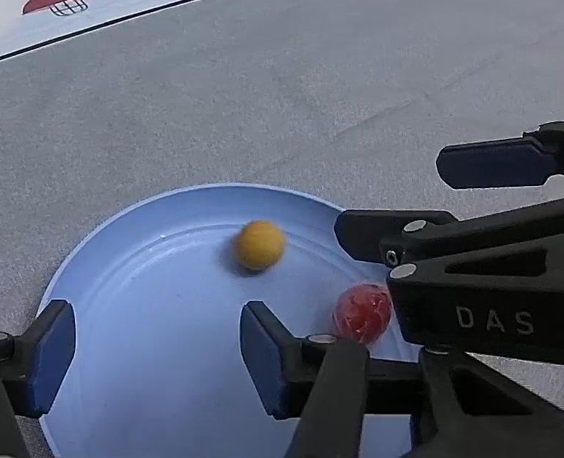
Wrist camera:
For point (490, 162) and point (153, 313), which is farther from the camera? Answer: Point (153, 313).
Tell me if point (310, 105) is nearer to the camera than 30 centimeters. Return a boolean. Answer: False
Which of these two is further from the camera: point (66, 444), point (16, 108)? Answer: Point (16, 108).
Which one is more in the foreground, point (318, 228) or point (292, 39)? Answer: Point (318, 228).
how far between point (153, 313) and point (16, 108)
In centimeters, please. Answer: Approx. 19.5 centimeters.
